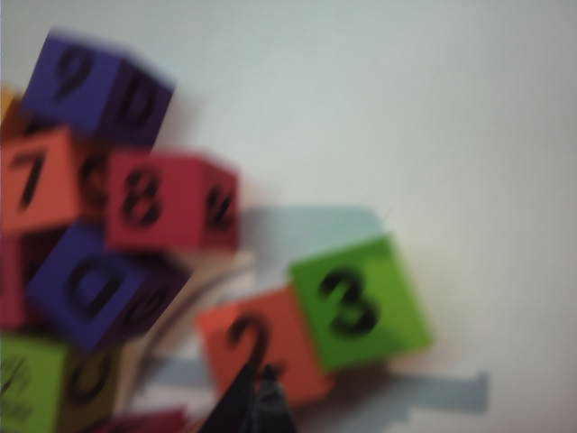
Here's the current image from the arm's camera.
Prompt: If this photo were printed on clear film and viewed from the front, would the orange block at (261,329) be on the left or right of the green block at (363,315)?
1: right 2: left
Response: 2

Prompt: If you cut out the green block at (363,315) and the orange block at (261,329) and pasted them in a row keeping their left-to-right order, which would be leftmost, the green block at (363,315) or the orange block at (261,329)?
1: the green block 2: the orange block
Response: 2

